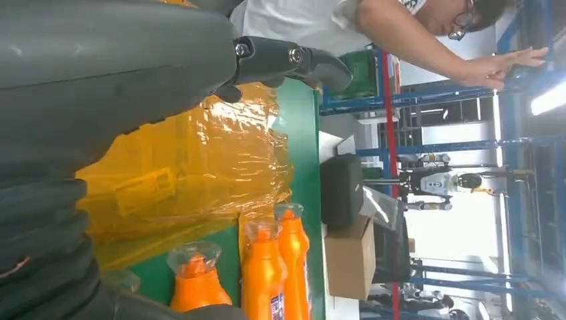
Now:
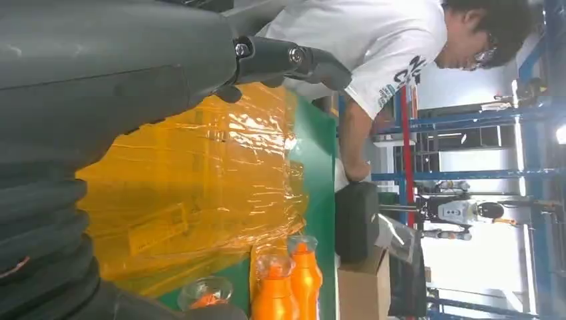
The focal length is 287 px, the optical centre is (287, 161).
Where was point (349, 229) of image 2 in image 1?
[334, 198]
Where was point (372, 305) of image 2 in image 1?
[358, 269]
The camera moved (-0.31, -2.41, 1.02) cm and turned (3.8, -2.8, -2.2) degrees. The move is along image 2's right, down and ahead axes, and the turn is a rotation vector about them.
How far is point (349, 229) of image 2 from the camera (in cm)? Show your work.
In image 1: (334, 198)
Lens distortion: small
Corrected for the turn = (334, 198) rotated by (-3.8, 2.8, 2.2) degrees = (347, 220)
Disparity in y = 220 - 229 = -9 px, too small to triangulate
Depth ≈ 89.7 cm
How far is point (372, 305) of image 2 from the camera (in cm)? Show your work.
In image 1: (358, 269)
Lens distortion: small
Corrected for the turn = (358, 269) rotated by (-3.8, 2.8, 2.2) degrees = (371, 296)
Disparity in y = 296 - 305 = -9 px, too small to triangulate
Depth ≈ 87.0 cm
